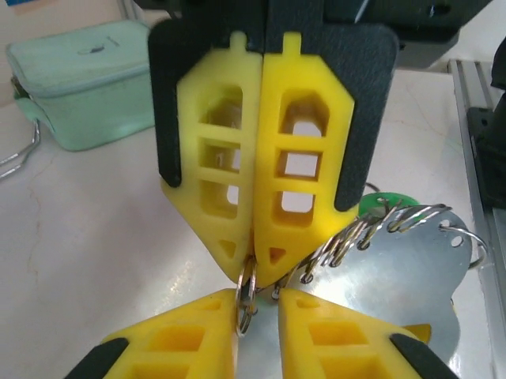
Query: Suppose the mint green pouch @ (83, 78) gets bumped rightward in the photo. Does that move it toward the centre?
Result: yes
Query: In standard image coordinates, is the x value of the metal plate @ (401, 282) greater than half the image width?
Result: yes
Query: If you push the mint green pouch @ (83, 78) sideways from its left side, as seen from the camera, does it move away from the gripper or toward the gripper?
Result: toward the gripper
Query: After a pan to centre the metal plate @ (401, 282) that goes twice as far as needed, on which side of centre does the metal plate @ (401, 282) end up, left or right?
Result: left
